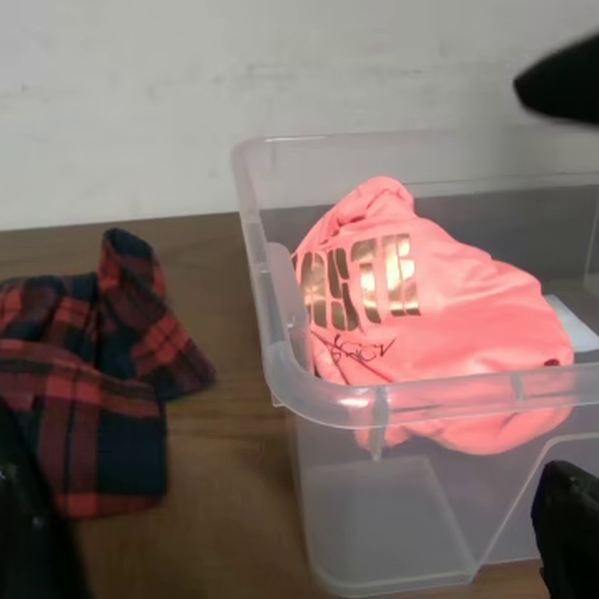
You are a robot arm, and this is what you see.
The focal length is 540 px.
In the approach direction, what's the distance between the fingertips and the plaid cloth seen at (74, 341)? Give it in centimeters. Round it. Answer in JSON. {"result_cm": 22}
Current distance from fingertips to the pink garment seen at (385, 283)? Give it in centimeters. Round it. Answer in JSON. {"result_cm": 27}
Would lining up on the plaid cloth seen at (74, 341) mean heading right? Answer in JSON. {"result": false}
